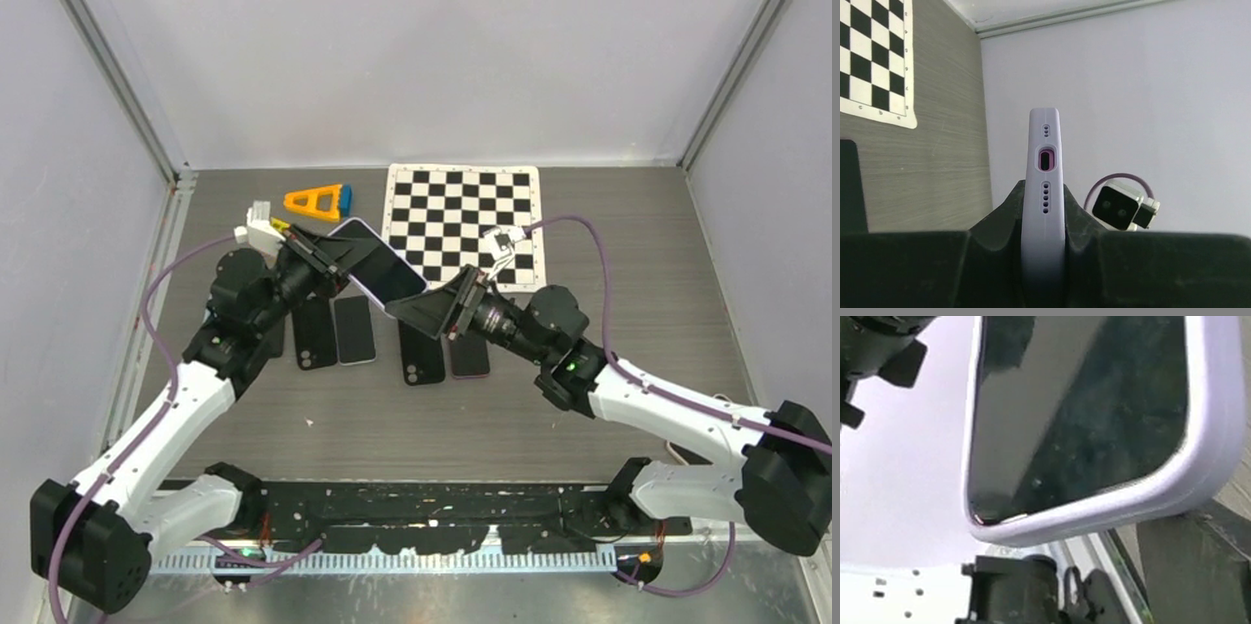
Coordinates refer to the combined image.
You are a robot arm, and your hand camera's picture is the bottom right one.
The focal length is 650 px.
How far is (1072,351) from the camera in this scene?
0.135m

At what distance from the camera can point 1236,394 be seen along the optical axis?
10.4cm

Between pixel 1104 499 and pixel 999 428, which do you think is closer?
pixel 1104 499

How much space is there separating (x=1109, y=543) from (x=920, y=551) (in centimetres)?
29.5

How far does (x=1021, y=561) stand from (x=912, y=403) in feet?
0.986

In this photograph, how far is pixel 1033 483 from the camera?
0.137 m

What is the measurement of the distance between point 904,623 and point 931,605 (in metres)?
0.022

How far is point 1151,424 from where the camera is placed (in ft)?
0.361

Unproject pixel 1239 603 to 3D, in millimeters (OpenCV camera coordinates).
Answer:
(26, 18, 91)

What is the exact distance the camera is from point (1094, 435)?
0.123 m

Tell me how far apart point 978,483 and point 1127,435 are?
0.165 ft

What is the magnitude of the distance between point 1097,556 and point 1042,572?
0.510 ft

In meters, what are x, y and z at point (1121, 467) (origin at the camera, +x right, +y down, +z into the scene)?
(0.013, -0.001, 0.114)

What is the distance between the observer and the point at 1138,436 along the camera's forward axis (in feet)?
0.369

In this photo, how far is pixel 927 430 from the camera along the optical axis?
0.752 meters

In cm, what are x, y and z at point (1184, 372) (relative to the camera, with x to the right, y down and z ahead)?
(2.2, -1.6, 10.6)

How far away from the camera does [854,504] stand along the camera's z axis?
0.780m

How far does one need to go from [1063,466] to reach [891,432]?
643 millimetres

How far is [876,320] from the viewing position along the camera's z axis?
25.5 centimetres

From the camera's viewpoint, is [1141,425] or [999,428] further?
[999,428]
